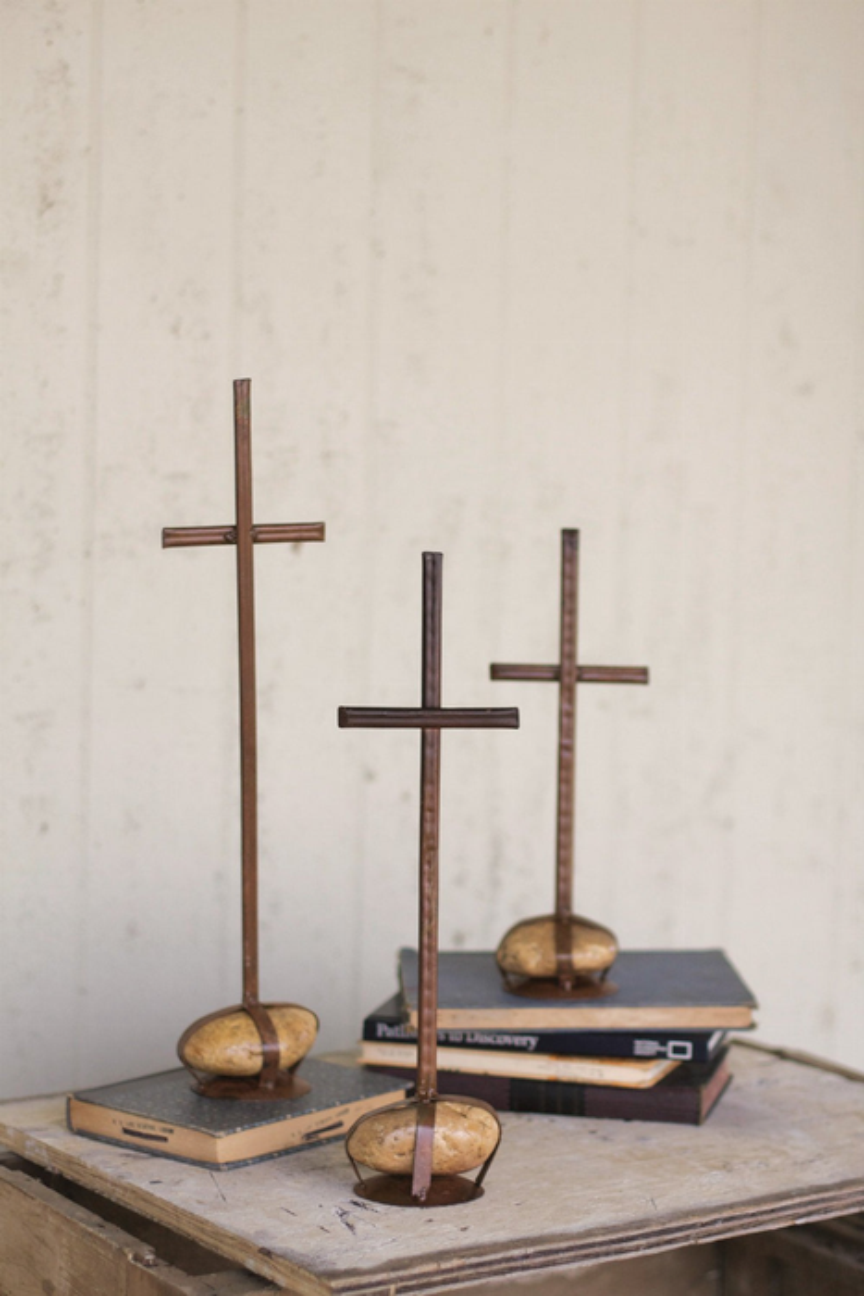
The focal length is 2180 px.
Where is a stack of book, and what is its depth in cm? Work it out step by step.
Position in the image: (576, 1039)
Edges: (365, 1035), (746, 1028)
Size in pixels = √((746 - 365)² + (1035 - 1028)²) = 381 px
Real size ≈ 24.1 cm
Depth = focal length × real size / size in pixels = 2180 × 24.1 / 381 = 137.9 cm
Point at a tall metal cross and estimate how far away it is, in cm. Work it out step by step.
Position in the image: (428, 810)
Edges: (422, 1193), (433, 554)
Size in pixels = √((433 - 422)² + (1193 - 554)²) = 639 px
Real size ≈ 35.2 cm
Depth = focal length × real size / size in pixels = 2180 × 35.2 / 639 = 120.1 cm
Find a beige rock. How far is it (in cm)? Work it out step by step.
Position in the image: (448, 1139)
Edges: (348, 1145), (498, 1134)
Size in pixels = √((498 - 348)² + (1145 - 1134)²) = 150 px
Real size ≈ 8.2 cm
Depth = focal length × real size / size in pixels = 2180 × 8.2 / 150 = 119.2 cm
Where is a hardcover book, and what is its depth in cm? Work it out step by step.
Position in the image: (548, 1039)
Edges: (363, 1028), (718, 1046)
Size in pixels = √((718 - 363)² + (1046 - 1028)²) = 355 px
Real size ≈ 22.4 cm
Depth = focal length × real size / size in pixels = 2180 × 22.4 / 355 = 137.6 cm
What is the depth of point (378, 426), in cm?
168.9
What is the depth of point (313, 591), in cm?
166.6
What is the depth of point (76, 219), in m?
1.561
